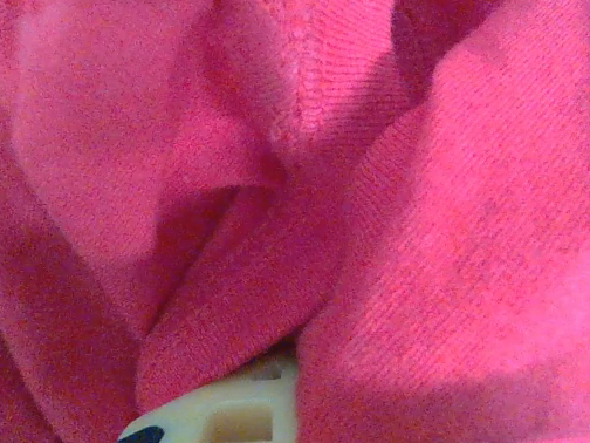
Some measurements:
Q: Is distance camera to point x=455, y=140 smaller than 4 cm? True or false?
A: false
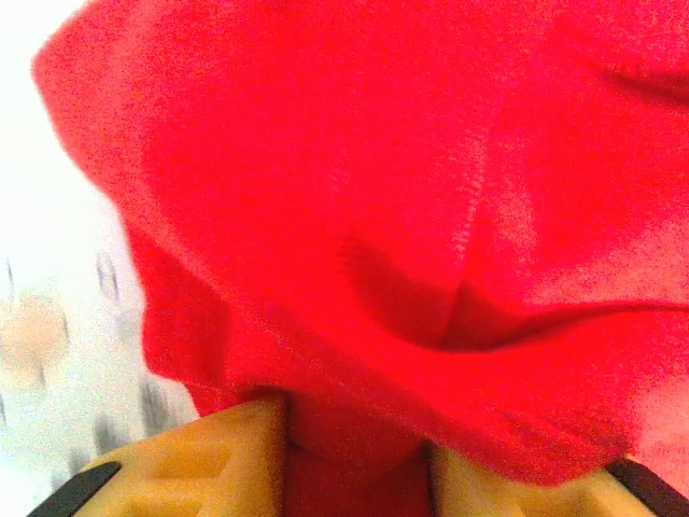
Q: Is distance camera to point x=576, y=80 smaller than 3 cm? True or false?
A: false
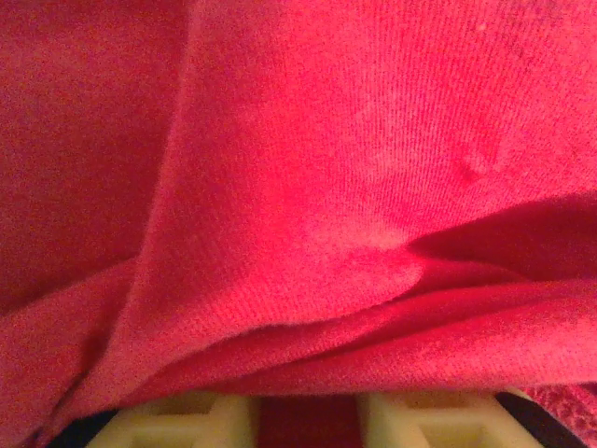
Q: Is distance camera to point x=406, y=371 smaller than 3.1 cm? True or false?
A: false
